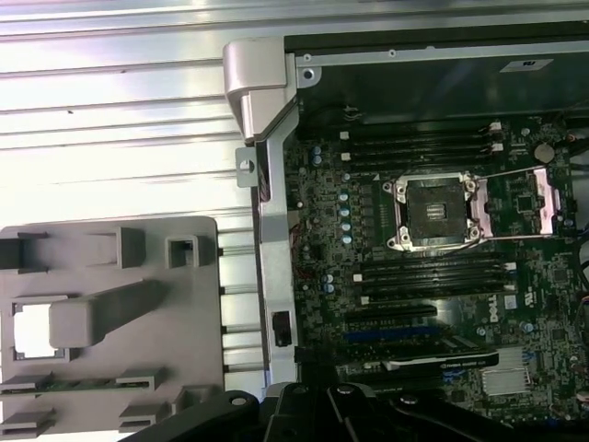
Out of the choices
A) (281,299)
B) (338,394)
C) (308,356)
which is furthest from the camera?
(281,299)

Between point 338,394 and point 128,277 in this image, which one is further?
point 128,277

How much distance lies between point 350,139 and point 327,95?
87mm

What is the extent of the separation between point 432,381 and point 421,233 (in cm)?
14.4

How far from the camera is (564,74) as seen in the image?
0.27 meters

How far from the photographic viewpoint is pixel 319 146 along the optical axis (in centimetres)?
35.6

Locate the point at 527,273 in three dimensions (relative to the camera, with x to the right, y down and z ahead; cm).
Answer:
(23.4, 4.8, 36.1)

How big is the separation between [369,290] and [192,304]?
17.6cm

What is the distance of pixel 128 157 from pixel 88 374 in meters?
0.22

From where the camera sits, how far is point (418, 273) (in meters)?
0.36

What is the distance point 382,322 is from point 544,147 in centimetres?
23.8

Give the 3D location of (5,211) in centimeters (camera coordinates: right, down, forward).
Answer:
(-29.6, -1.4, 36.9)

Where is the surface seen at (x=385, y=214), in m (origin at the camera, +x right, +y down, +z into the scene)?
(0.090, -0.011, 0.360)

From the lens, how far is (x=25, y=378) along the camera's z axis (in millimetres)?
348

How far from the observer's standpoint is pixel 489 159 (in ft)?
1.18

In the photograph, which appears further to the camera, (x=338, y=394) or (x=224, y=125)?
(x=224, y=125)

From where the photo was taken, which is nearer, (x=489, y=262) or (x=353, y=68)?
(x=353, y=68)

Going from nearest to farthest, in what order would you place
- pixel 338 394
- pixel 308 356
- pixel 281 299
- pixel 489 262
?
pixel 338 394, pixel 308 356, pixel 281 299, pixel 489 262

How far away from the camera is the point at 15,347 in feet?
1.14

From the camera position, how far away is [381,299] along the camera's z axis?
1.161ft

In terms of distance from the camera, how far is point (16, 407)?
1.166 feet

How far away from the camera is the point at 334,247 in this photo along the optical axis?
0.36 m

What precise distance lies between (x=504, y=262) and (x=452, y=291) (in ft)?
0.18
